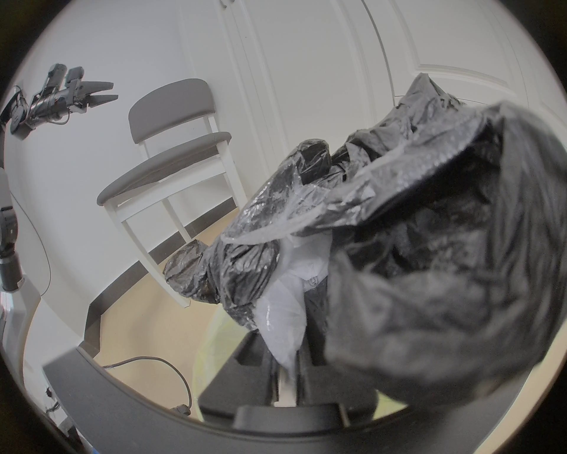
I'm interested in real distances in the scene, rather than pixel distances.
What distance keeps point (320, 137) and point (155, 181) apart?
458mm

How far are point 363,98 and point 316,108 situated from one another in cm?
13.1

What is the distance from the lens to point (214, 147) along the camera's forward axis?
0.319m

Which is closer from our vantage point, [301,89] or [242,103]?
[301,89]

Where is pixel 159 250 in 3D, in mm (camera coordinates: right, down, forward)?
(-723, 137, 737)

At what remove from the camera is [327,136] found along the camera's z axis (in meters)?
0.396

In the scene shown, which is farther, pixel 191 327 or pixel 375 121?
pixel 191 327

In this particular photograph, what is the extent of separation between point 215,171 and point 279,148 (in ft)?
0.897

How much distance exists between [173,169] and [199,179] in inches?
2.83

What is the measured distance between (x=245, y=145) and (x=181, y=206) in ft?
1.847

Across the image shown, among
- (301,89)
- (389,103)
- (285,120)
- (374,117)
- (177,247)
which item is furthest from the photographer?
(177,247)

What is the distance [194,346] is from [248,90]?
0.834 metres

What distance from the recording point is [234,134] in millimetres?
583

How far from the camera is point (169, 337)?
0.349 m

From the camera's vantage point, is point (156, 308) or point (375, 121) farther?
point (156, 308)

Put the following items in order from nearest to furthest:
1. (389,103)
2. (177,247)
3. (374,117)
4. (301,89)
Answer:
(389,103) < (374,117) < (301,89) < (177,247)

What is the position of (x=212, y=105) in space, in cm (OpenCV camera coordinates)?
(-30.3, -51.8, 51.4)

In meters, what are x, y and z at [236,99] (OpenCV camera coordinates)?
(-0.179, -0.489, 0.469)

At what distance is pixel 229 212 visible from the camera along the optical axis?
106.4cm

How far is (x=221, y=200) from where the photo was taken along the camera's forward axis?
1.015 m

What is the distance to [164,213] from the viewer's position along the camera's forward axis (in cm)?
74.6

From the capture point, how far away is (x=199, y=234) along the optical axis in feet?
3.009

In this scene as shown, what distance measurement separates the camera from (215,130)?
574 millimetres
